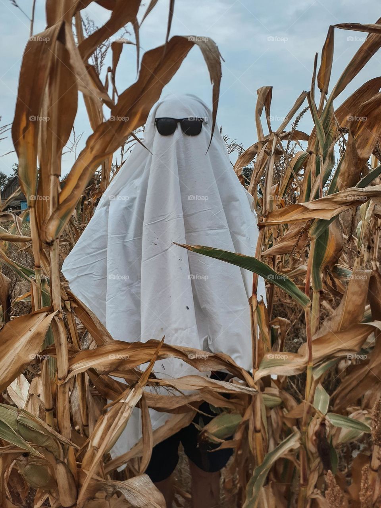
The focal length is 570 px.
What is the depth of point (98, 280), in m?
1.66
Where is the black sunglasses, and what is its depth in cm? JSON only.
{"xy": [184, 124], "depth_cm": 165.5}
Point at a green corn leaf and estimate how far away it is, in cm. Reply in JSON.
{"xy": [254, 268], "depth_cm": 137.4}
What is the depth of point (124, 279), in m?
1.62
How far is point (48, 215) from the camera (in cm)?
118.7
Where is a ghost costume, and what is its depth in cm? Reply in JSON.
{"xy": [163, 268], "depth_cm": 161.2}
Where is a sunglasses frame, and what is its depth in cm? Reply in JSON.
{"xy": [181, 124], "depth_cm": 166.3}
